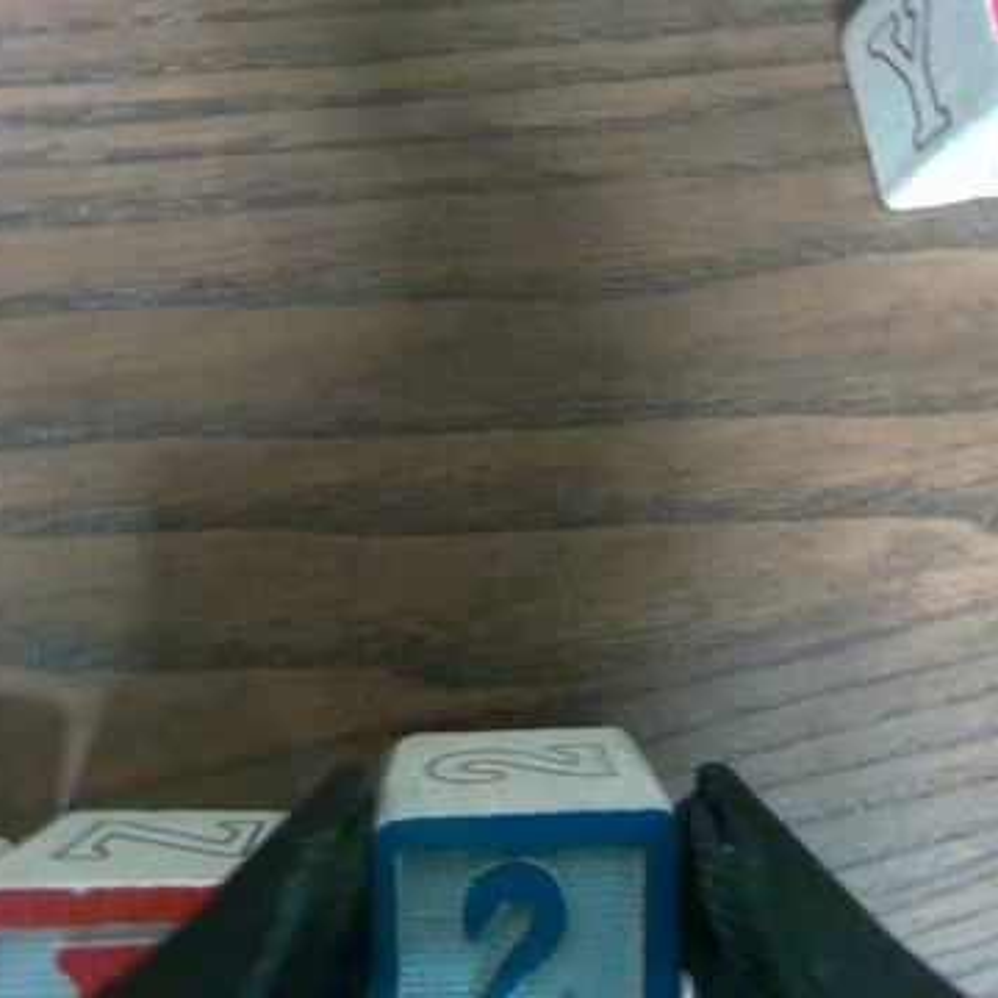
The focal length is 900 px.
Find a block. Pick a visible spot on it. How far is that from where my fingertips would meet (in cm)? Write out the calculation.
Where the fingertips would meet: at (510, 818), depth ~ 9.5 cm
Block: at (522, 846), depth ~ 7.7 cm
Forward = object depth - fingertip depth = 7.7 - 9.5 = -1.8 cm
Right of the fingertips ~ 0.1 cm
Down from the fingertips ~ -0.4 cm
Straight-line distance = sqrt(forward**2 + right**2 + down**2) = sqrt((-1.8)**2 + 0.1**2 + (-0.4)**2) = 1.8 cm
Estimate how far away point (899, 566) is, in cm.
12.9
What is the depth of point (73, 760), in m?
0.11
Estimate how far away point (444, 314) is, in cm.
12.3
